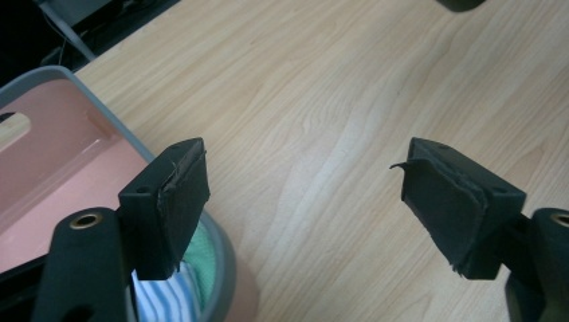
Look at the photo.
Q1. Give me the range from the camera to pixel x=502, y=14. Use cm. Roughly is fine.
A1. 30

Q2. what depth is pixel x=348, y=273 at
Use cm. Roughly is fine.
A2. 20

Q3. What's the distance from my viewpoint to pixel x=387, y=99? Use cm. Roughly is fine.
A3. 27

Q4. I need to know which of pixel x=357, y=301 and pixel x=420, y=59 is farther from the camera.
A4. pixel x=420, y=59

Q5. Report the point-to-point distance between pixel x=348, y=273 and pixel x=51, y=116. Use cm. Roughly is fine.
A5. 29

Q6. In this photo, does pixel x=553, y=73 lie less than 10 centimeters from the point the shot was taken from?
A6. No

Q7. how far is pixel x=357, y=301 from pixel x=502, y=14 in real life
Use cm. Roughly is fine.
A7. 32

